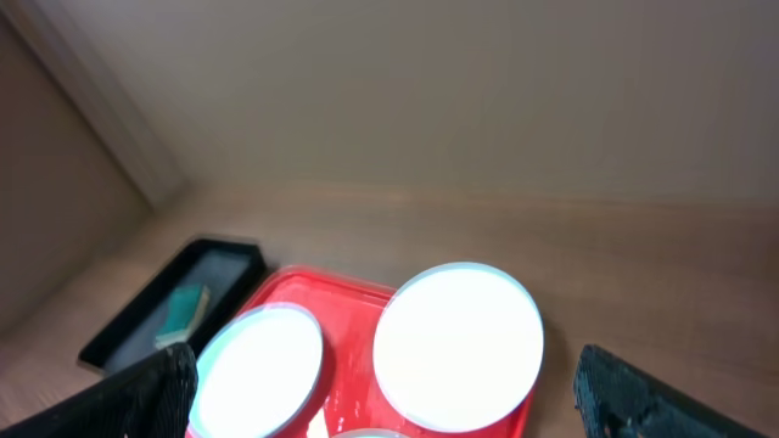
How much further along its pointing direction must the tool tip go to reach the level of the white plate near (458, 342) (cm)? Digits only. 27.7
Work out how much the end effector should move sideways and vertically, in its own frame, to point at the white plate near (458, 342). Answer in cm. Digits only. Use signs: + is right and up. (+8.0, -24.4)
